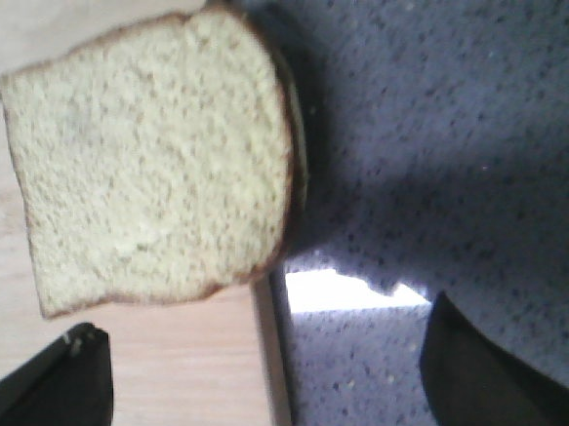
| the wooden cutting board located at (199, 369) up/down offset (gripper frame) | Down 6.8 cm |
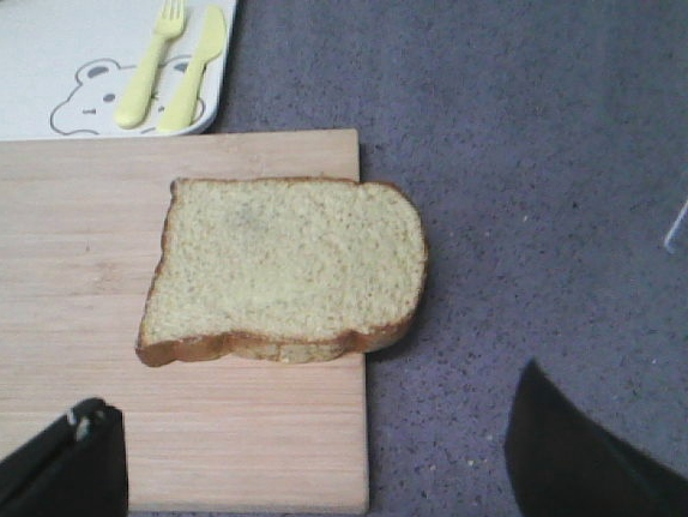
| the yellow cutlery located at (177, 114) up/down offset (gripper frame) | Up 2.9 cm |
